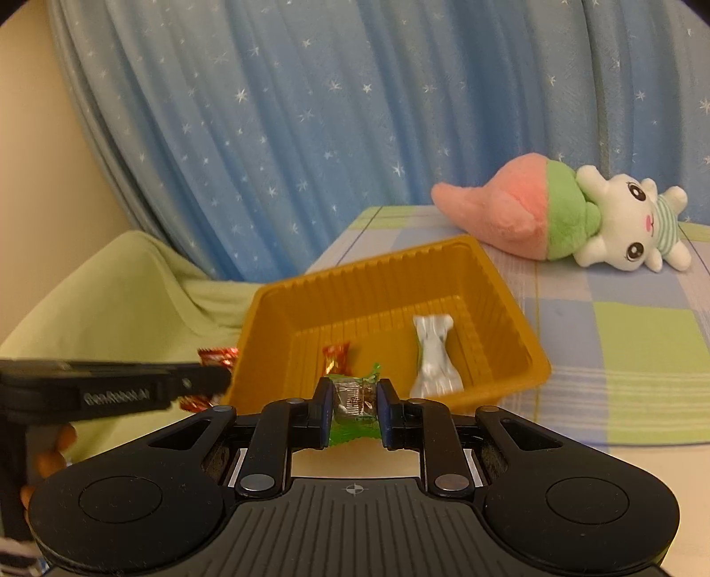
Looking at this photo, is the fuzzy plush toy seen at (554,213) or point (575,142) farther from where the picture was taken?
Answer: point (575,142)
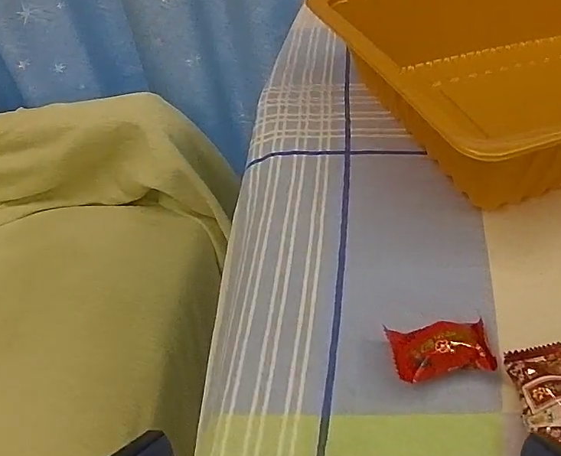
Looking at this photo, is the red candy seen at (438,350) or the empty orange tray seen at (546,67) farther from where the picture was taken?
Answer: the empty orange tray
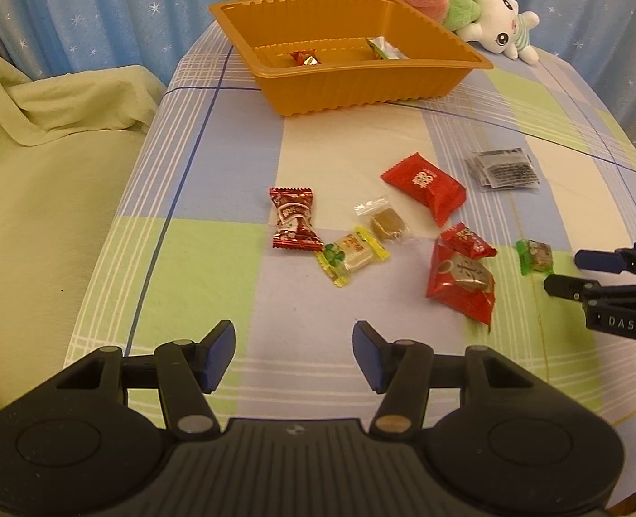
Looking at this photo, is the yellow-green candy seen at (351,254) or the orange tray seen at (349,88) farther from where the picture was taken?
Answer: the orange tray
